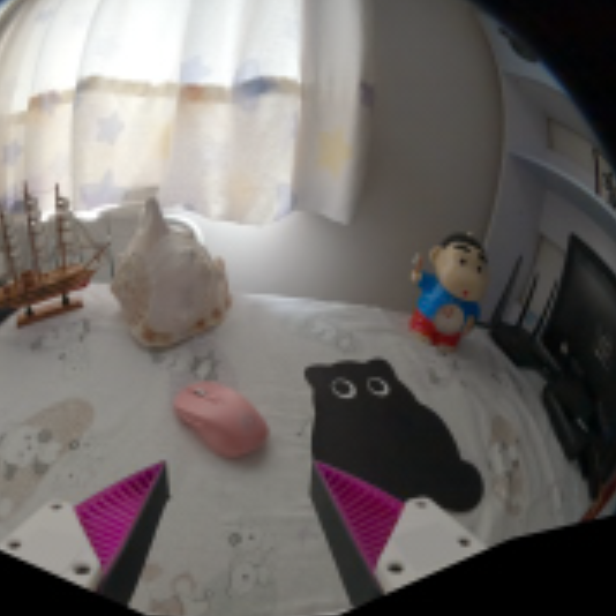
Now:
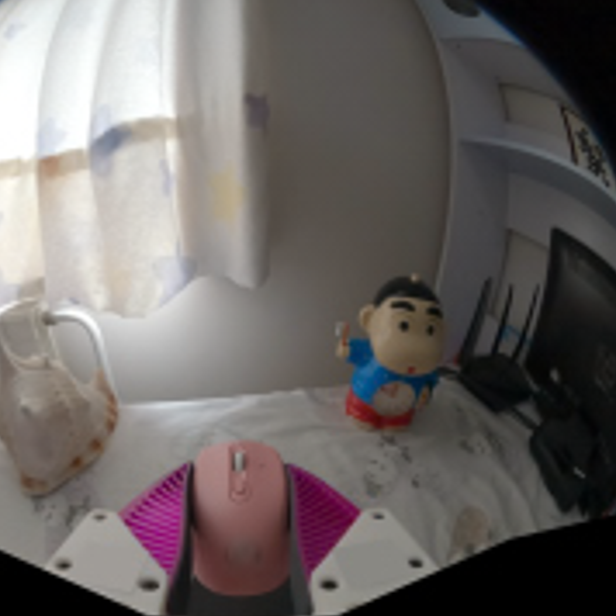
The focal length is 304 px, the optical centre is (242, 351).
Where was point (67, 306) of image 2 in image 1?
[178, 211]
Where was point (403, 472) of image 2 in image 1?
[454, 374]
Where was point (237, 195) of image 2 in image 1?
[344, 151]
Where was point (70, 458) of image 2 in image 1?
[197, 318]
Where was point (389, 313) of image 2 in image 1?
[452, 252]
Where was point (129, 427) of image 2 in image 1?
[243, 306]
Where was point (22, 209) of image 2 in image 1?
[145, 124]
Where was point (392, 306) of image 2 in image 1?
[455, 248]
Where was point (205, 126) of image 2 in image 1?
[321, 95]
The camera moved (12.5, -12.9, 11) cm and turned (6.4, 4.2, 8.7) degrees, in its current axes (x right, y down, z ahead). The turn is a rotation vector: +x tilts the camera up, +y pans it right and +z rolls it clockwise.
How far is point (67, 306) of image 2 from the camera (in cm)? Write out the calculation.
Same point in image 1: (178, 211)
Lens distortion: too large to triangulate
Depth ≈ 54.4 cm
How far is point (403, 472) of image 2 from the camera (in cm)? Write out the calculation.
Same point in image 1: (454, 374)
Lens distortion: too large to triangulate
Depth ≈ 35.1 cm
